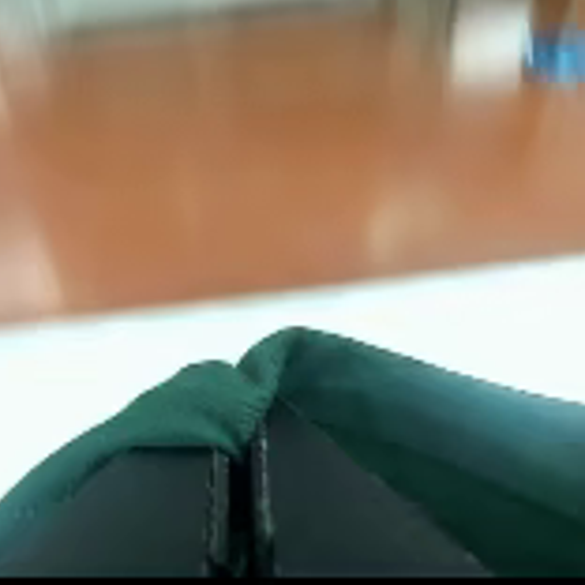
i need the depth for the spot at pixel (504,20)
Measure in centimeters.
123.6 cm

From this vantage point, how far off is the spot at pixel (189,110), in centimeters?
109.9 cm

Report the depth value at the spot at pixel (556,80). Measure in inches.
44.7 in

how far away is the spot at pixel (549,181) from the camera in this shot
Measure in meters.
1.003 m

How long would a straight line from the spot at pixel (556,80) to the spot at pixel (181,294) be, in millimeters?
569 mm

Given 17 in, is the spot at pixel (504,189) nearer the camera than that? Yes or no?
no

